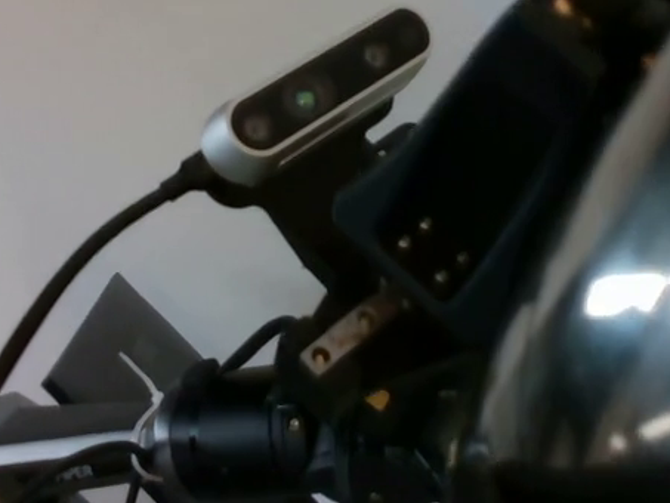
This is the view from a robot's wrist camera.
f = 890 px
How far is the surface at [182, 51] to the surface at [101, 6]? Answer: 3.8 in
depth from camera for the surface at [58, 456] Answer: 15.2 in
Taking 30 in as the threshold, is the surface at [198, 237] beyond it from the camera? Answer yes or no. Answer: yes
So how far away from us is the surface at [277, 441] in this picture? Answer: 12.9 in
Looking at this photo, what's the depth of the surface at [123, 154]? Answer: 42.7 in
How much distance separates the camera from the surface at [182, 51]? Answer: 41.0 in
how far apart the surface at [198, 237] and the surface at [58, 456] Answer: 29.3 in
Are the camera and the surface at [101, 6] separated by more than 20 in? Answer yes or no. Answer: yes
